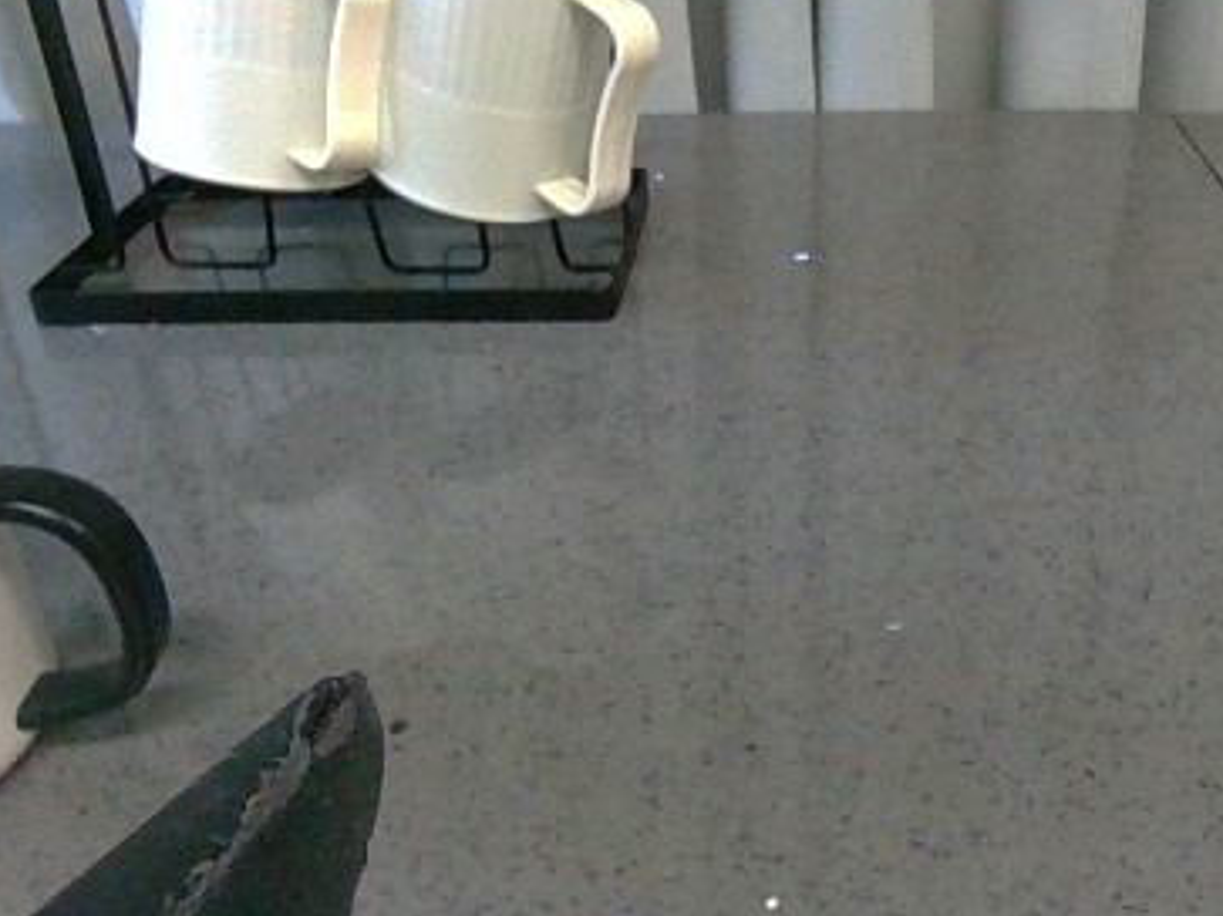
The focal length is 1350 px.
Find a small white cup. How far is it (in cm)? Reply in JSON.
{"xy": [520, 55], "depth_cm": 43.5}
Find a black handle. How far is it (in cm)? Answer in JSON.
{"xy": [42, 500], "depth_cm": 28.0}
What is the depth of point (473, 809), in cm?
30.2
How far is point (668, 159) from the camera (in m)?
0.671
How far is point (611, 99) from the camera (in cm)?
43.4
